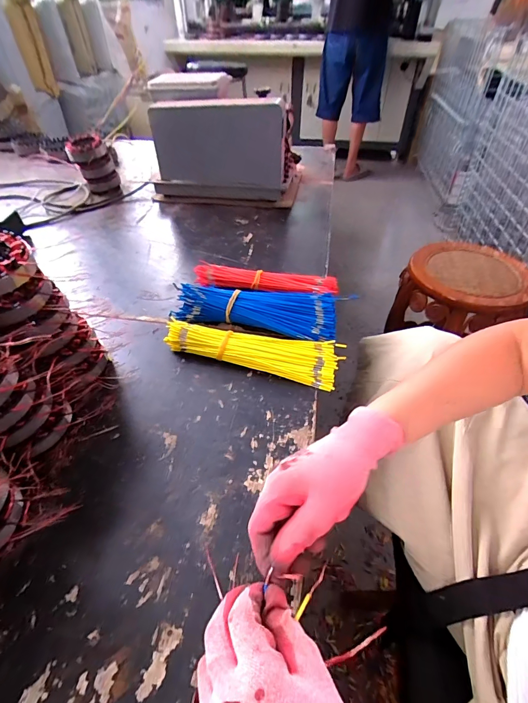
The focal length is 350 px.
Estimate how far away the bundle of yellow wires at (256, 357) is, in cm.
49.7
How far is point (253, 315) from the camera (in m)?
0.53
